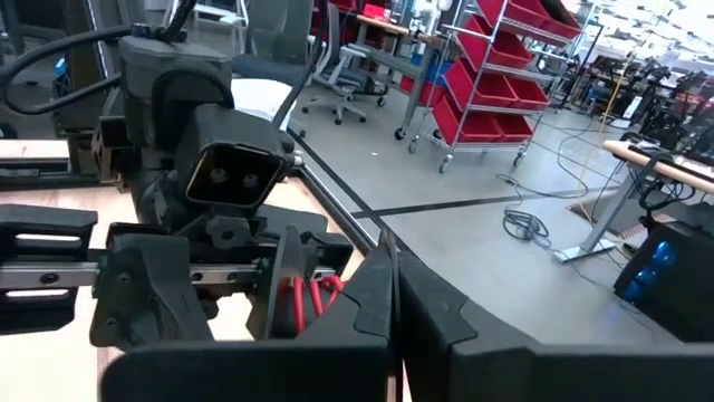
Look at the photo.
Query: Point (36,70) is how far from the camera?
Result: 87.5 in or so.
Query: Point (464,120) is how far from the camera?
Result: 120.9 in or so.
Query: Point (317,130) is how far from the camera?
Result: 130.5 in or so.
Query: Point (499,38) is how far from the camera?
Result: 112.1 in or so.
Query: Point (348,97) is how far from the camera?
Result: 152.0 in or so.
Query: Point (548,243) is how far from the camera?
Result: 96.0 in or so.
